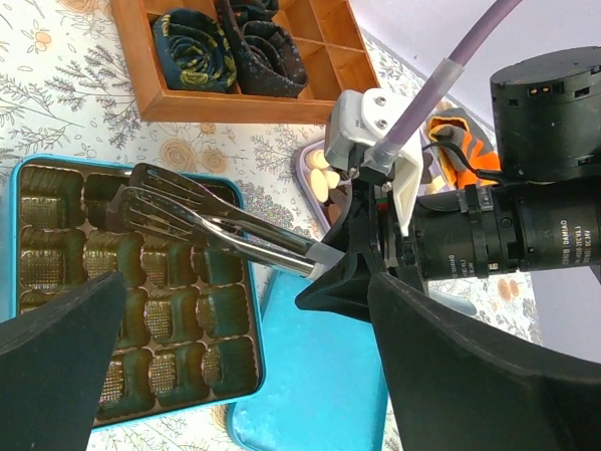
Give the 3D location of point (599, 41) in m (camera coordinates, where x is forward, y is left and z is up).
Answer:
(0.787, -0.504, 0.312)

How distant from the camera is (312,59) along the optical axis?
56.6 cm

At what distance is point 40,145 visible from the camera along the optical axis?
1.074 feet

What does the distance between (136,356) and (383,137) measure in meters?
0.229

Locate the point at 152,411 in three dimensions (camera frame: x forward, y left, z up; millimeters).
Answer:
(278, 100, -124)

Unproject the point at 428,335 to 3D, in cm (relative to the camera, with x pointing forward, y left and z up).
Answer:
(10.5, -3.0, -2.6)

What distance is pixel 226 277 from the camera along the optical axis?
1.192 ft

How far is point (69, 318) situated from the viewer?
0.326 feet

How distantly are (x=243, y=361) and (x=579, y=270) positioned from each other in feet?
2.527

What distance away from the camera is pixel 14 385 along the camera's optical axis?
0.076m

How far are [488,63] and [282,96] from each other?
542 mm

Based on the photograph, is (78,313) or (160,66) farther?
(160,66)

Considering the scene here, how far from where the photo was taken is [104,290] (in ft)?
0.409

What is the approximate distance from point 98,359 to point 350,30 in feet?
1.985

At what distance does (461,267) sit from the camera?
0.272m

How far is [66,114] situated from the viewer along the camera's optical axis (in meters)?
0.349

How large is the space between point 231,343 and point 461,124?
0.595m

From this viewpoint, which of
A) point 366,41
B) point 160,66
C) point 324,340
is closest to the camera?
point 160,66

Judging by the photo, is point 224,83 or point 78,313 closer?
point 78,313

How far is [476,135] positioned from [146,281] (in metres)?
0.635

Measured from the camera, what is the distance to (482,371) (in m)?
0.082

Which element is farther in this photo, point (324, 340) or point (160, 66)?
point (324, 340)

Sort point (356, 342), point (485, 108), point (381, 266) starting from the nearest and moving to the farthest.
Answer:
point (381, 266) → point (356, 342) → point (485, 108)
